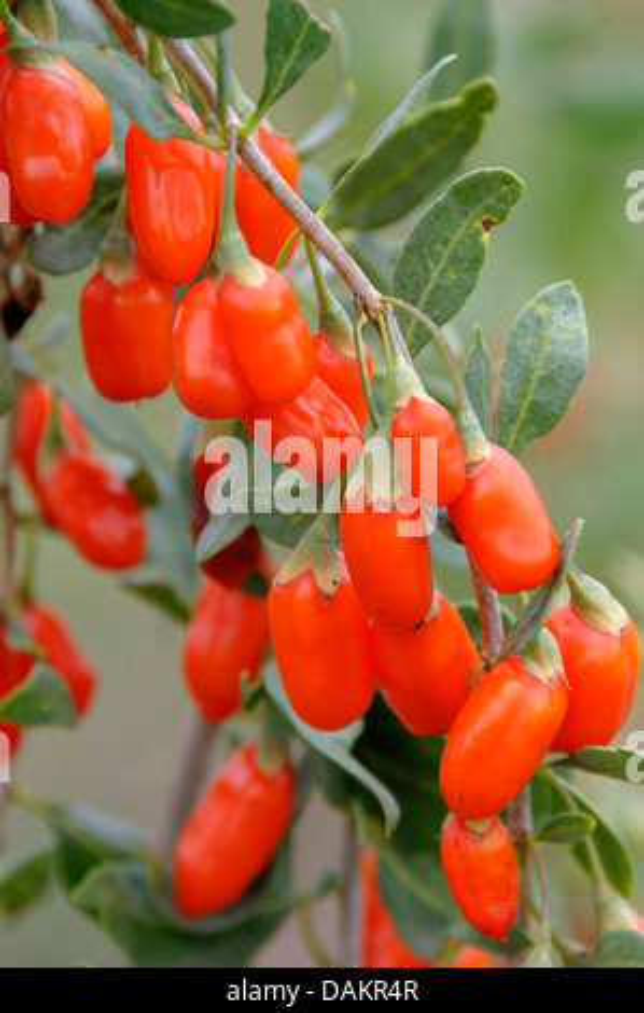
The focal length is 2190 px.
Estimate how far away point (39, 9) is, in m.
0.199
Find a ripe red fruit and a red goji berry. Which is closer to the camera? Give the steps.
Ripe red fruit: at (171, 199), depth ≈ 18.8 cm
Red goji berry: at (233, 833), depth ≈ 25.0 cm
Comparison: 18.8 < 25.0
Answer: ripe red fruit
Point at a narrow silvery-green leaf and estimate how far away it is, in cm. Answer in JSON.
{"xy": [453, 246], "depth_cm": 20.1}
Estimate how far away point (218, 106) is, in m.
0.192
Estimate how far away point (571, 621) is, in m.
0.198
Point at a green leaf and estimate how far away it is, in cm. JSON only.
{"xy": [175, 934], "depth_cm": 25.9}
